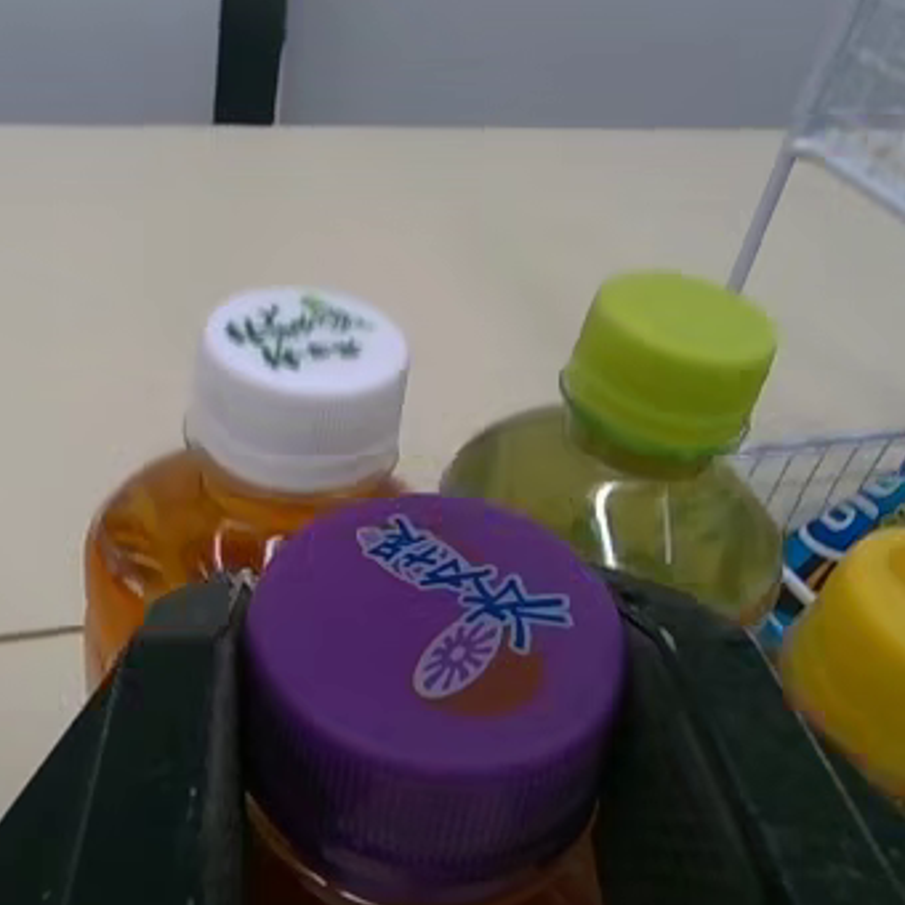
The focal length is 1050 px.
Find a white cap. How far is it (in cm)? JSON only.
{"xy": [299, 365], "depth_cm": 13.1}
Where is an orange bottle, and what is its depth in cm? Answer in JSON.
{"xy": [294, 419], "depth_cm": 13.0}
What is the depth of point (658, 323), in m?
0.15
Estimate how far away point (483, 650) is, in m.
0.08
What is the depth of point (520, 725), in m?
0.08
